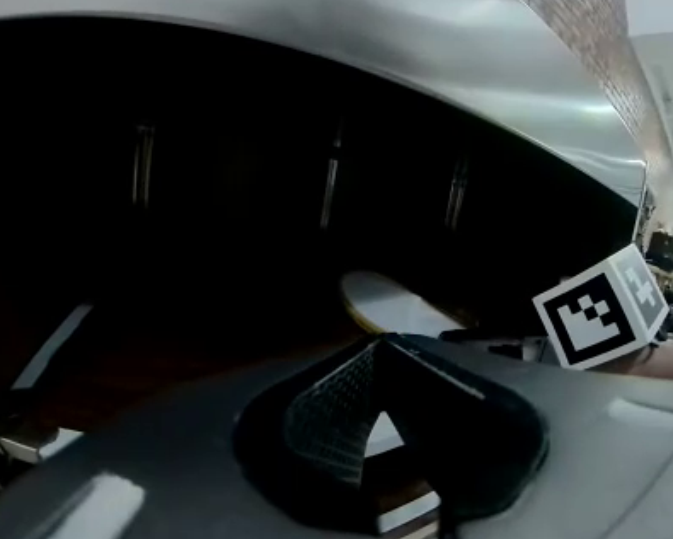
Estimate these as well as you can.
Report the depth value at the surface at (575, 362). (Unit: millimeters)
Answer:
136
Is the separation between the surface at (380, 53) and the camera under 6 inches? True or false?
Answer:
true
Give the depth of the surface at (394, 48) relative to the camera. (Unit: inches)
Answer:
2.7
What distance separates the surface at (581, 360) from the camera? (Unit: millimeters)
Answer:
132
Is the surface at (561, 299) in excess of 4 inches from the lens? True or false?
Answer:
true
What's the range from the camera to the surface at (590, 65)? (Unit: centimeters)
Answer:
68.9
